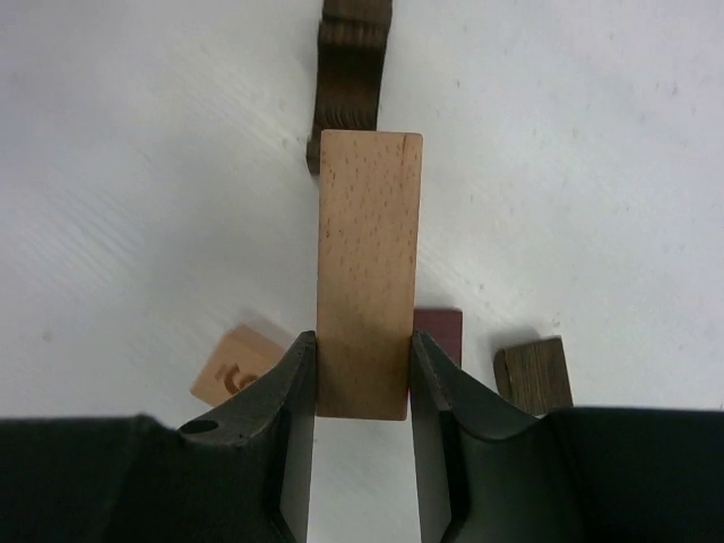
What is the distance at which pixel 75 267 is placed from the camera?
0.663 feet

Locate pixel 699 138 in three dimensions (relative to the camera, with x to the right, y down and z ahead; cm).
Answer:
(16.7, -7.1, 22.4)

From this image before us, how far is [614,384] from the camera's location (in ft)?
0.735

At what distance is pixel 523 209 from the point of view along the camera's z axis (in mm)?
218

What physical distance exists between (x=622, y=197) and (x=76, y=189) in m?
0.263

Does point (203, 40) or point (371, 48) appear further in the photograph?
point (203, 40)

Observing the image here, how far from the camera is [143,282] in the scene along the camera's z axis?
205 millimetres

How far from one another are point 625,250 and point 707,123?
7.8 cm

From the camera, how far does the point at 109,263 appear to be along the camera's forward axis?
204mm

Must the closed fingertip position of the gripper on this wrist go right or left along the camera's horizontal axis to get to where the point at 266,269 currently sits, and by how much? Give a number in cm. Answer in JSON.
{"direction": "left", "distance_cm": 4.8}

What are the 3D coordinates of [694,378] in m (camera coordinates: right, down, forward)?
(0.167, 0.052, 0.227)

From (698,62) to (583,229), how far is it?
105mm

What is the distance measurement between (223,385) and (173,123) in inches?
4.88

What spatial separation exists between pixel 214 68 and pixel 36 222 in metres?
0.108

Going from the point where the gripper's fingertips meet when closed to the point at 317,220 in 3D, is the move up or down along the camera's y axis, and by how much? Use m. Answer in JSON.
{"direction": "up", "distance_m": 0.046}

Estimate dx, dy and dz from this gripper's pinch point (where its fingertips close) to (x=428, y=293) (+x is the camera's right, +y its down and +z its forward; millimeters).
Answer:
(29, -11, 66)

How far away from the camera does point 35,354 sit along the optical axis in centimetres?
20.2

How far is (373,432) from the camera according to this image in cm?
21.5

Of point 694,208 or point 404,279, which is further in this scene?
point 694,208

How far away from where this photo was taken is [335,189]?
0.125m

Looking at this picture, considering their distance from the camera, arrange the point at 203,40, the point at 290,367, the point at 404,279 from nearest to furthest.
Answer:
the point at 290,367 < the point at 404,279 < the point at 203,40

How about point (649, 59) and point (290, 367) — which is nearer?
point (290, 367)

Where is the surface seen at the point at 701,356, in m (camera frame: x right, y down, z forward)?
(0.171, 0.040, 0.227)

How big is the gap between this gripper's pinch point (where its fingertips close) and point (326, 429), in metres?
0.086

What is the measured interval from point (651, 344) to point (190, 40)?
273 millimetres

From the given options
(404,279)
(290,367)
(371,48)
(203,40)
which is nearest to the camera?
(290,367)

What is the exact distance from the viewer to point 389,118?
21.3cm
